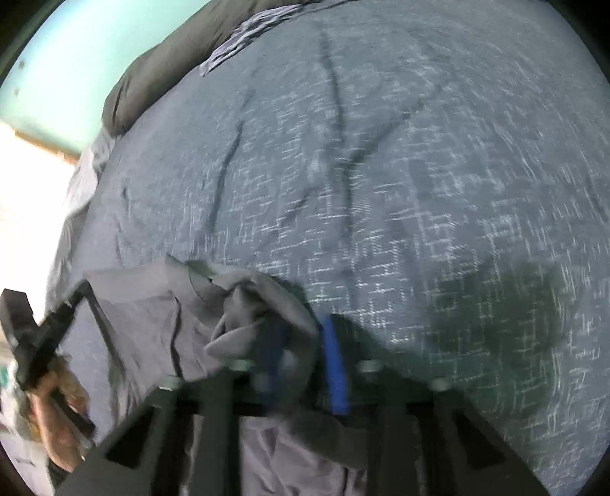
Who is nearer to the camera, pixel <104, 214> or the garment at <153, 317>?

Of pixel <104, 214> and the garment at <153, 317>, the shallower in depth is the garment at <153, 317>.

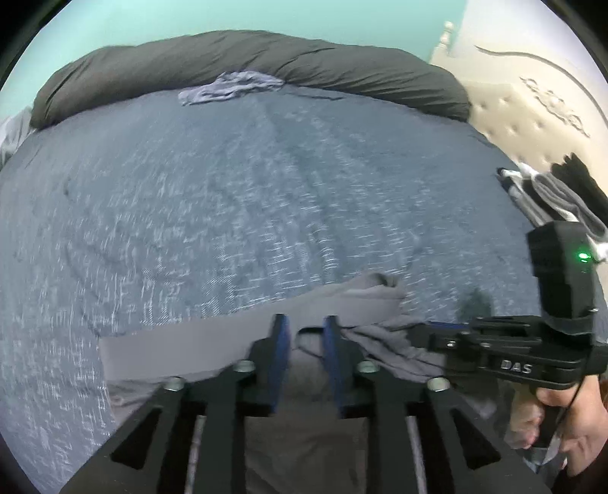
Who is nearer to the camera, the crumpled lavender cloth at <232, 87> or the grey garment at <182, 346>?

Of the crumpled lavender cloth at <232, 87> and the grey garment at <182, 346>, the shallower in depth is the grey garment.

